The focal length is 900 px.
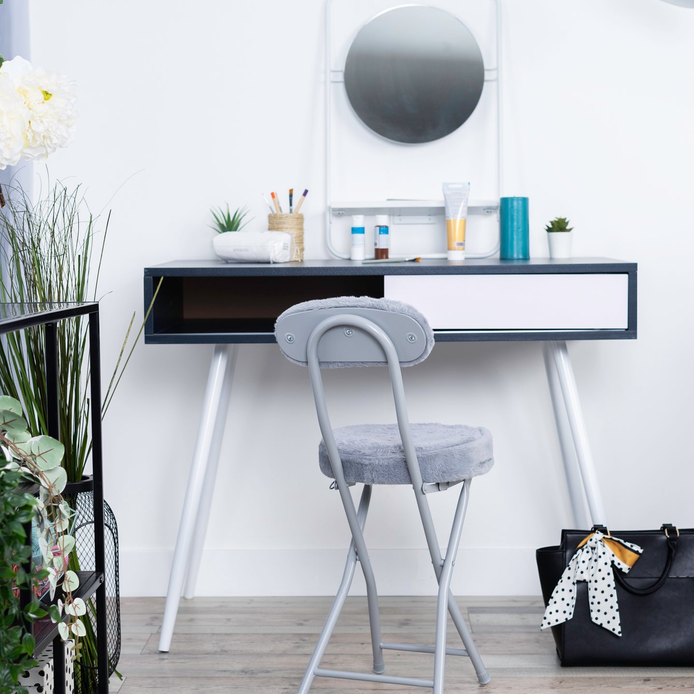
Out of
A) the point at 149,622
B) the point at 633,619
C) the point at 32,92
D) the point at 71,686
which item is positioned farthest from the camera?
the point at 149,622

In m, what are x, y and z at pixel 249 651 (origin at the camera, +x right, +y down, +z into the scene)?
(-0.23, 0.72, 2.12)

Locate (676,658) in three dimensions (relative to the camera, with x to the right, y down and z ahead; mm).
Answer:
(734, 693, 1960)

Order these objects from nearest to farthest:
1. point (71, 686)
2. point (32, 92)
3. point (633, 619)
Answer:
1. point (32, 92)
2. point (71, 686)
3. point (633, 619)

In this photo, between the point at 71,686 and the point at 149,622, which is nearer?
the point at 71,686

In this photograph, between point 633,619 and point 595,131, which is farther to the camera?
point 595,131

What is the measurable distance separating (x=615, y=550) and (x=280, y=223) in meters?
1.18

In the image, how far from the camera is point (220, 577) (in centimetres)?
255

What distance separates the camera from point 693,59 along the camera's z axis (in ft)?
7.93

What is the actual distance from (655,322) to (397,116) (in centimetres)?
92

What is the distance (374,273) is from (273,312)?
52 cm

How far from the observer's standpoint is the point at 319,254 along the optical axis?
2.52 meters

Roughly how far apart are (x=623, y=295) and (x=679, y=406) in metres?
0.59

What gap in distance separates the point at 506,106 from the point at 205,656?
1.63 metres

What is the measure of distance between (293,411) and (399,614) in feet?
2.08

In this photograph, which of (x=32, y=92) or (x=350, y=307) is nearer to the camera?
(x=32, y=92)

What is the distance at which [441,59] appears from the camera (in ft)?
8.03

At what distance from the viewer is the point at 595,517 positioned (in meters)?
2.19

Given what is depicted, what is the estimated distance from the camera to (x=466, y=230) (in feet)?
8.20

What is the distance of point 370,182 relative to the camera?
2.49 meters

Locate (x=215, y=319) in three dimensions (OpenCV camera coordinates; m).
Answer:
(-0.36, -0.07, 2.49)

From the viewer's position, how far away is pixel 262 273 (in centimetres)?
210

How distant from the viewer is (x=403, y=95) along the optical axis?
2.45 m
